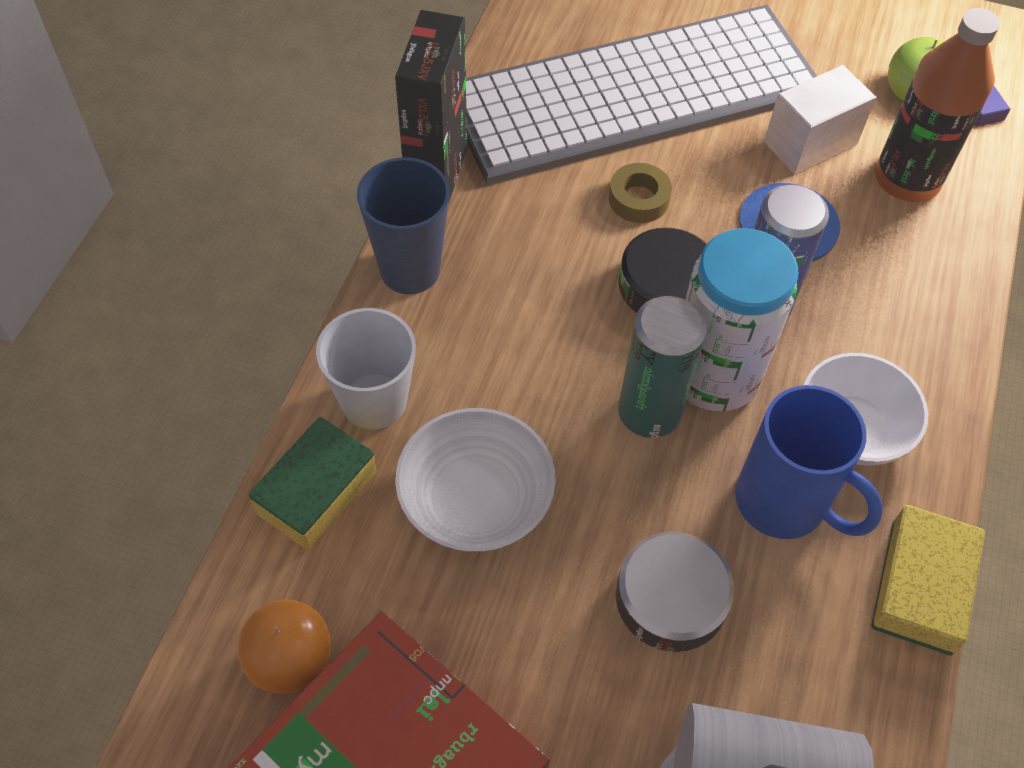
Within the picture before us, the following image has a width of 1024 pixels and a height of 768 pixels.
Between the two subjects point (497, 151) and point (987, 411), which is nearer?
point (987, 411)

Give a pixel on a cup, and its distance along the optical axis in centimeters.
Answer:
[405, 205], 100.6 centimeters

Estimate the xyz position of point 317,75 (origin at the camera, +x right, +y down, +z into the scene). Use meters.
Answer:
(-0.408, -0.648, 2.427)

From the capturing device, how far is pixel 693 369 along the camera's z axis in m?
0.88

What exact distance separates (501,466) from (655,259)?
23.2cm

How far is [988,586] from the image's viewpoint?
6.118ft

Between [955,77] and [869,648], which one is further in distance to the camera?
[955,77]

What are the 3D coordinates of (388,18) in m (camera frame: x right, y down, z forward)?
(-0.269, -0.797, 2.522)

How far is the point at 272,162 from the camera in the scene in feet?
7.54

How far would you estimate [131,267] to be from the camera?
2.16m

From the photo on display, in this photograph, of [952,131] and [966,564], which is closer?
[966,564]

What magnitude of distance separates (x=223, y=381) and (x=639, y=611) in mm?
1347

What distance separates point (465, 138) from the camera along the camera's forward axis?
1096 mm

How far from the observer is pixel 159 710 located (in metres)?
0.83

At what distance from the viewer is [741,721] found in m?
0.70

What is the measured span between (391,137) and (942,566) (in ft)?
5.59

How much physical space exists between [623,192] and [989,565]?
3.810 feet

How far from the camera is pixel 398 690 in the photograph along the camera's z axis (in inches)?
31.07

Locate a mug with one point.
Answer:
[810, 443]
